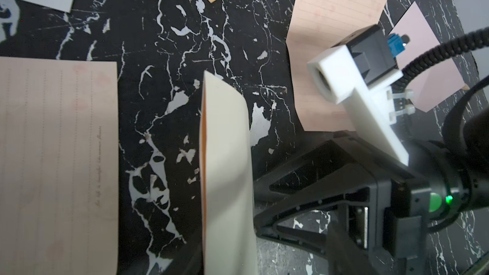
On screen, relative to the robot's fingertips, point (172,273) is lower.
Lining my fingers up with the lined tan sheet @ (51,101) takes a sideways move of 142 mm left.
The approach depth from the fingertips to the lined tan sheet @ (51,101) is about 60 mm.
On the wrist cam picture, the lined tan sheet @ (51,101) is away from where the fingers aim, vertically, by 37 mm up.
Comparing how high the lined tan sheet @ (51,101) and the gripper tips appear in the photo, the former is higher.
